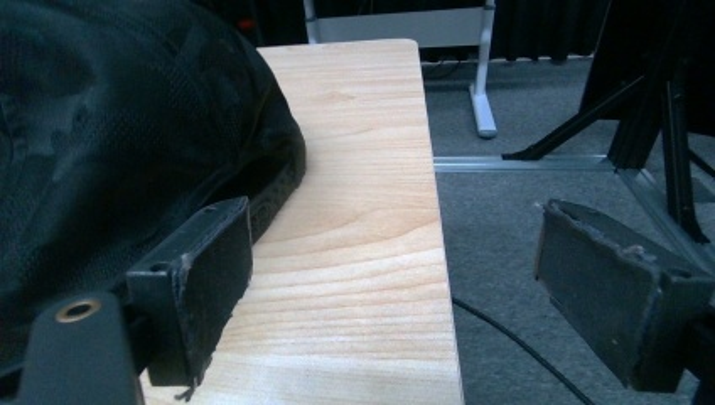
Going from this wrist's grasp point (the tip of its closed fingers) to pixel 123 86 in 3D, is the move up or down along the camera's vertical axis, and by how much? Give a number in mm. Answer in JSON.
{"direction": "up", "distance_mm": 47}

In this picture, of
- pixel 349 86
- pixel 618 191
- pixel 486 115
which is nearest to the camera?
pixel 349 86

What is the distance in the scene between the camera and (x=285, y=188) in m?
0.21

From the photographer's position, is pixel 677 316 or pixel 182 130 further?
pixel 182 130

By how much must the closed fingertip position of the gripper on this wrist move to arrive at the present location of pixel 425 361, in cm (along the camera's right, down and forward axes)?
(1.6, 5.2, 2.2)

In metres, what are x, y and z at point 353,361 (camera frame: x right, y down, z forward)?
(-0.001, 0.060, 0.137)

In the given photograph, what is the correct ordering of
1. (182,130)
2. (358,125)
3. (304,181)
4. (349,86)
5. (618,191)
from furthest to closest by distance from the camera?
(618,191)
(349,86)
(358,125)
(304,181)
(182,130)

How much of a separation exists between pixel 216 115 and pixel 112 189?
51 mm

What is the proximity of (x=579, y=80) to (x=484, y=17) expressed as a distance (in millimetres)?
805

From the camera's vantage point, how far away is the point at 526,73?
209.2 cm

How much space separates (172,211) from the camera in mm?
145

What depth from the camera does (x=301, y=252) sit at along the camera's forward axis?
0.18 meters

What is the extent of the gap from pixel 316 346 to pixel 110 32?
138 mm

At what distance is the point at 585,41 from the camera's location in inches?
78.87

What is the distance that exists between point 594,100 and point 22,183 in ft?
4.95

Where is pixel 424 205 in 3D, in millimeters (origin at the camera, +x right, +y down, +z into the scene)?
(38, 2, 205)

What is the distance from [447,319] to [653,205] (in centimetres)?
131.1

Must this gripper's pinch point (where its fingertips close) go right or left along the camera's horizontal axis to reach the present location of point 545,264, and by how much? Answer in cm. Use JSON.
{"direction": "right", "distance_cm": 3.8}

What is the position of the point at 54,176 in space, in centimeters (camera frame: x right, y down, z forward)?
(-9.9, -0.8, 12.0)

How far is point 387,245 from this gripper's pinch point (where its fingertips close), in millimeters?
72

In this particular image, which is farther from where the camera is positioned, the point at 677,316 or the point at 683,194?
the point at 683,194

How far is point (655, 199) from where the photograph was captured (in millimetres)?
1138

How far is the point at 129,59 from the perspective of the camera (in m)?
0.13

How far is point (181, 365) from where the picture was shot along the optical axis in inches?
2.62

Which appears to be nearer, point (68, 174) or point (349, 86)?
point (68, 174)

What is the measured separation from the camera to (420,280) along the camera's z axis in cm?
16.3

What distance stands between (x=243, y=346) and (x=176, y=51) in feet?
0.39
